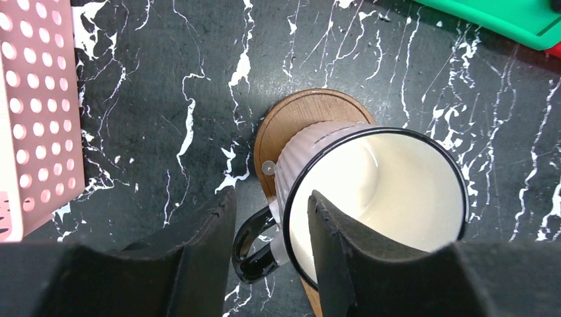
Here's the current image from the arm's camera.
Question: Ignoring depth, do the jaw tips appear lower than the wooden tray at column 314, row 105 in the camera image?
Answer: Yes.

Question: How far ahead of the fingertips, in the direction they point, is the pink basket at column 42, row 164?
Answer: The pink basket at column 42, row 164: 1.2 in.

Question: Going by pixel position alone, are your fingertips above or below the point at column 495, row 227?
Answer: In the picture, the fingertips are above the point at column 495, row 227.

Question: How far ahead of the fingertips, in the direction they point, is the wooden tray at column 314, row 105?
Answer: The wooden tray at column 314, row 105: 3.4 in.

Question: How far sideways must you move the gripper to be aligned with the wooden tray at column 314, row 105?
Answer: For the wooden tray at column 314, row 105: 1.2 in right.

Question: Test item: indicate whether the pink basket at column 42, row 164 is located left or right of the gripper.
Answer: Looks like left.

